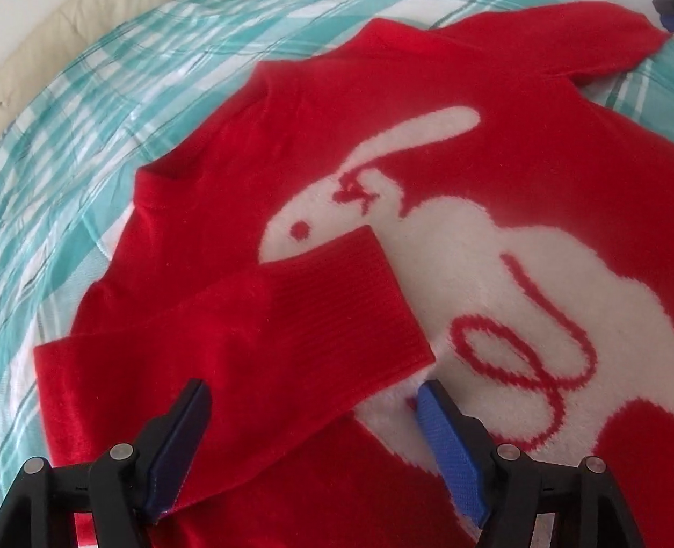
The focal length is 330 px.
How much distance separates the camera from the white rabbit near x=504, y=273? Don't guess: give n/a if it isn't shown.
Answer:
117 mm.
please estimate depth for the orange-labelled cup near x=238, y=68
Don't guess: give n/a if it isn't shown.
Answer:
n/a
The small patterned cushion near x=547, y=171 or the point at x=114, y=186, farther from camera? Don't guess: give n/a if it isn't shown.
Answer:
n/a
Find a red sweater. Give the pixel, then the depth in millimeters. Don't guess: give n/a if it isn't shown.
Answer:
x=504, y=242, 123 mm
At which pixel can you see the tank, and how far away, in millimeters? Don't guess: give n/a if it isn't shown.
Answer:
n/a
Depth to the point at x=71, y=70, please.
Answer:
726 mm.
